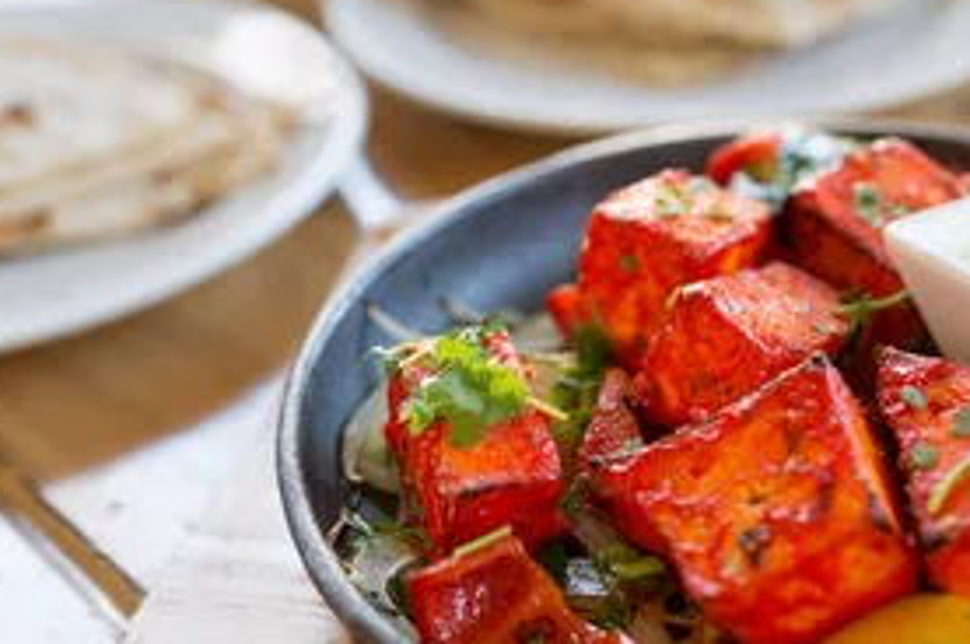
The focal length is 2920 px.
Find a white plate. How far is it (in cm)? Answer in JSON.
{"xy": [772, 85], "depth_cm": 71.0}
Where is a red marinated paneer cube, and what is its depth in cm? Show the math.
Pixel: (772, 512)
Edge pixels: (607, 460), (915, 565)
Span in pixels = √((915 - 607)² + (565 - 460)²) = 325 px
Physical span ≈ 5.1 cm
Distance = focal length × physical span / span in pixels = 2920 × 5.1 / 325 = 45.8 cm
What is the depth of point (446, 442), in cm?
47.8
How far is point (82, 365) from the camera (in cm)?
62.8
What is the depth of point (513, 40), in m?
0.750
